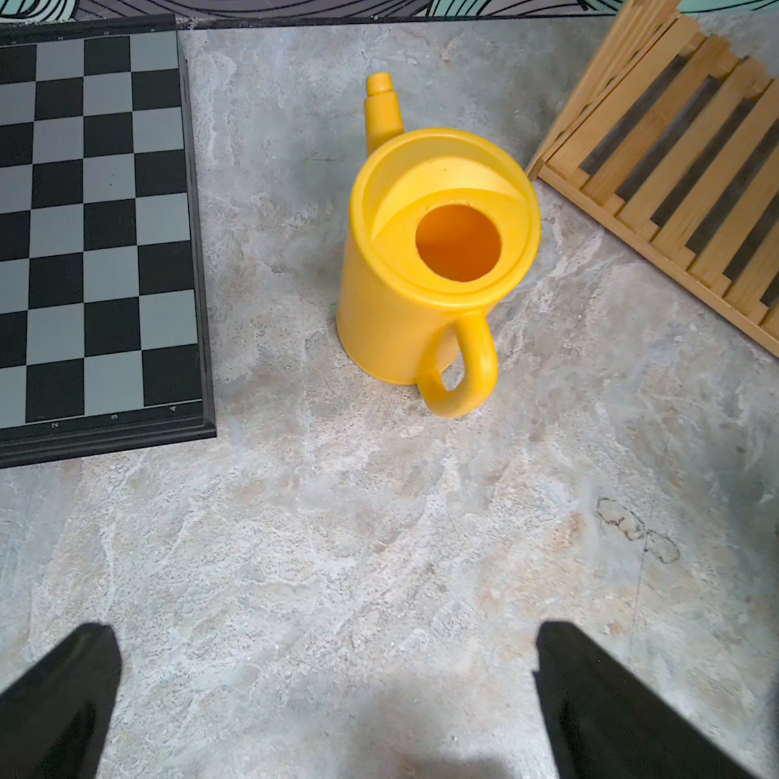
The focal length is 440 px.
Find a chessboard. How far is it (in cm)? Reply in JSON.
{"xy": [75, 322], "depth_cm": 28.1}
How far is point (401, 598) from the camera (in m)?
0.280
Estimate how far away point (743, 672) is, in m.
0.274
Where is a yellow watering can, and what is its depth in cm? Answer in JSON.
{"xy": [443, 239], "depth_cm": 23.1}
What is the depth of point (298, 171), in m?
0.358
